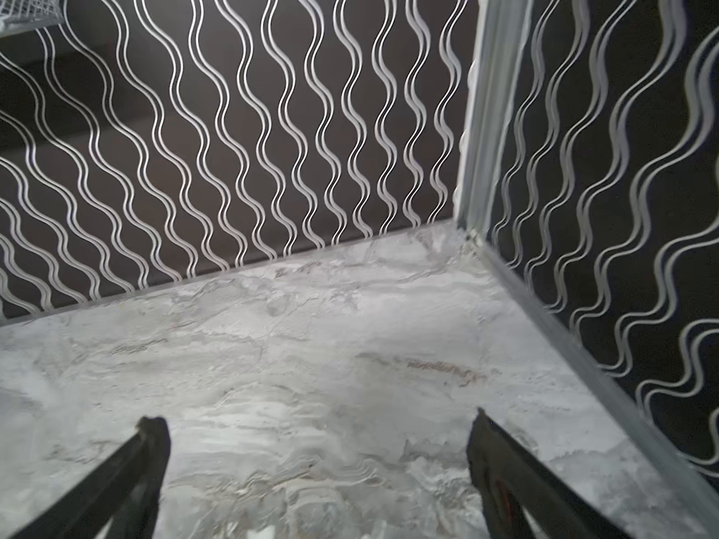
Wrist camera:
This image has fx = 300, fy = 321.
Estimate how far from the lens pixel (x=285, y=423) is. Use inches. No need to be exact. 11
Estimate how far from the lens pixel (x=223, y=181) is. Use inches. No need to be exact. 16
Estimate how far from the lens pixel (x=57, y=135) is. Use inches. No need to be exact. 13
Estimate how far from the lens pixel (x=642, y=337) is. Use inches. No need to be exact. 12
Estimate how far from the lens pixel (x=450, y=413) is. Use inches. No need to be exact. 11
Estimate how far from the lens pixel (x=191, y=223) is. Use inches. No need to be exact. 17
